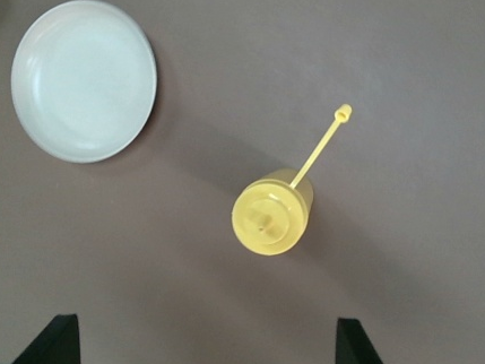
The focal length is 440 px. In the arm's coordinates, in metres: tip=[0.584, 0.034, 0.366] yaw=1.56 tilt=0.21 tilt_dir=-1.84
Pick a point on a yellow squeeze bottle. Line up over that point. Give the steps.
Yellow squeeze bottle: at (271, 211)
Going straight down, the gripper lands at: (273, 227)
Gap right in the image ~ -0.001 m
Gap up in the image ~ 0.012 m
Image right, in the arm's axes = (cos(yaw), sin(yaw)) = (cos(1.56), sin(1.56)) = (0.011, 1.000)
Image up, in the arm's axes = (-sin(yaw), cos(yaw)) = (-1.000, 0.011)
Move = gap right * image right + gap up * image up = -0.001 * (0.011, 1.000) + 0.012 * (-1.000, 0.011) = (-0.012, -0.001) m
Goal = tip + move = (0.584, 0.034) + (-0.012, -0.001) = (0.572, 0.033) m
Length of the move = sqrt((-0.012)**2 + (-0.001)**2) = 0.012 m
Already lined up (within 0.02 m)? 0.012 < 0.02, so yes
